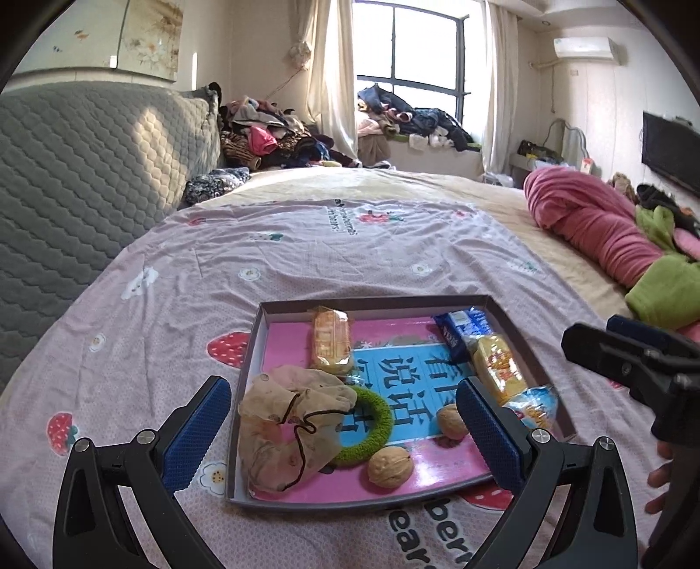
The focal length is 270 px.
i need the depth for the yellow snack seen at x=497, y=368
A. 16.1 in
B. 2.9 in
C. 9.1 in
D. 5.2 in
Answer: C.
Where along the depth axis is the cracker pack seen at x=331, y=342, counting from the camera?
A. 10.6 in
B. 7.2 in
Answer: A.
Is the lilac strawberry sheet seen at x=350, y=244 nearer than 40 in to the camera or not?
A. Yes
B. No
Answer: A.
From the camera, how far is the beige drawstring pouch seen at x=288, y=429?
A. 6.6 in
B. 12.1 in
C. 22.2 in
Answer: A.
